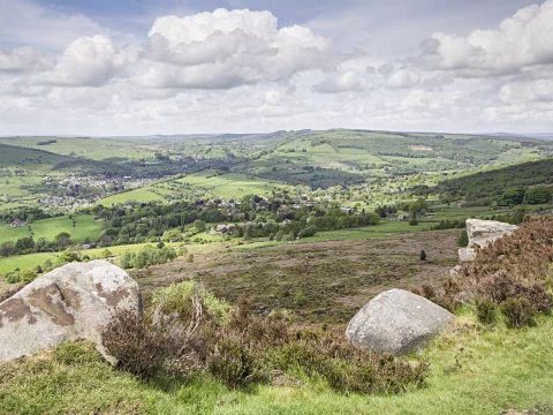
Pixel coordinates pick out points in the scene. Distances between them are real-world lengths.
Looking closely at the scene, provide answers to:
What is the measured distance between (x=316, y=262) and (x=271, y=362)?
66.7m

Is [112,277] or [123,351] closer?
[123,351]

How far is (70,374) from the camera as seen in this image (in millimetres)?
9177

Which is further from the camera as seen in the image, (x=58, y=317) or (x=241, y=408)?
(x=58, y=317)

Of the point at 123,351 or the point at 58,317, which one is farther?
the point at 58,317

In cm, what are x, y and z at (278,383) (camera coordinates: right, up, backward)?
(4, -510, -1167)

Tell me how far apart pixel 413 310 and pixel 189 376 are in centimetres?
967

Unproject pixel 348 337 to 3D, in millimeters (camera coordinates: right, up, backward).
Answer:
(2887, -5250, -16421)

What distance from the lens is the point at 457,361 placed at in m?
13.5

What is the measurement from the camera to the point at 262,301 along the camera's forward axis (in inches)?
2001

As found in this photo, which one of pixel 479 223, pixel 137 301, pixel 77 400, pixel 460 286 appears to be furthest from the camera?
pixel 479 223

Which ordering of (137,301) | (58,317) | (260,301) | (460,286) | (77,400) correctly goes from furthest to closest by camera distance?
(260,301) > (460,286) > (137,301) > (58,317) > (77,400)

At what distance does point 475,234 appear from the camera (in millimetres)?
37390

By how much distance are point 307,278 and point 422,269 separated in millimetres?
16920

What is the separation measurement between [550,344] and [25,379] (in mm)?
15459

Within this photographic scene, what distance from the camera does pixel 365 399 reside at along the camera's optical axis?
1052 cm

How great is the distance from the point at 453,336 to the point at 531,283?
4436 mm

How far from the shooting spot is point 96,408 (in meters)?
8.27

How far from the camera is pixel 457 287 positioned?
64.8ft

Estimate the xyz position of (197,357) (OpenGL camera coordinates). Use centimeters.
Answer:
(-220, -419, -1111)

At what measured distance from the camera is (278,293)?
54.5 m

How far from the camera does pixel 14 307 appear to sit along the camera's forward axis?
11.3m

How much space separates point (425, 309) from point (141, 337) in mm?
11557
